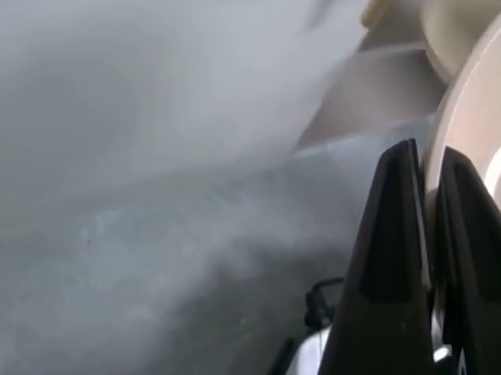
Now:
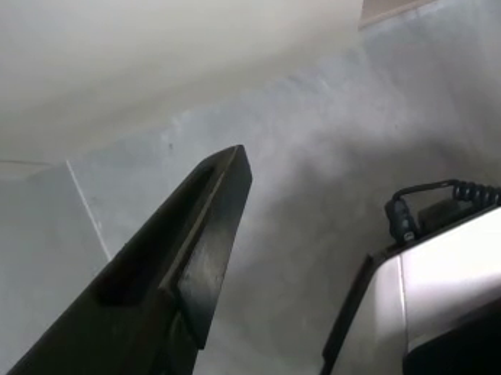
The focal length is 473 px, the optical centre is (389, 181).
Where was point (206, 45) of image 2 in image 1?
[182, 152]
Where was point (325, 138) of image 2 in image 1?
[240, 243]
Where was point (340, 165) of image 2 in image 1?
[253, 267]
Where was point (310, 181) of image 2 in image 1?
[223, 281]
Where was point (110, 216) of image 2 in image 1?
[4, 310]
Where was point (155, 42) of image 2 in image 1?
[152, 145]
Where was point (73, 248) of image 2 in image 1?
out of view
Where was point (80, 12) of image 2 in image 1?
[128, 118]
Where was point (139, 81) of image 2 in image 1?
[115, 175]
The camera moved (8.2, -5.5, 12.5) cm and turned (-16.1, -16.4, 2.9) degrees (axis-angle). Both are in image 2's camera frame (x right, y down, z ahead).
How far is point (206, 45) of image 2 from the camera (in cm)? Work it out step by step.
Same point in image 1: (182, 152)
Lens distortion: small
Corrected for the turn = (182, 152) rotated by (16.1, 16.4, -2.9) degrees = (319, 27)
Shift in x = 319 − 206 = 113 px
Pixels from centre = 319 − 389 = -70 px
Depth = (focal length × move right − pixels from centre × move ahead) ÷ shift = (473 × 8.2 − (-70) × 12.5) ÷ 113 = (3878.6 − (-875)) ÷ 113 = 4753.6 ÷ 113 = 42.1 cm
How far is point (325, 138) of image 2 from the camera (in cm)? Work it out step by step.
Same point in image 1: (240, 243)
Lens distortion: small
Corrected for the turn = (240, 243) rotated by (16.1, 16.4, -2.9) degrees = (381, 112)
Shift in x = 381 − 325 = 56 px
Pixels from centre = 381 − 389 = -8 px
Depth = (focal length × move right − pixels from centre × move ahead) ÷ shift = (473 × 8.2 − (-8) × 12.5) ÷ 56 = (3878.6 − (-100)) ÷ 56 = 3978.6 ÷ 56 = 71.0 cm
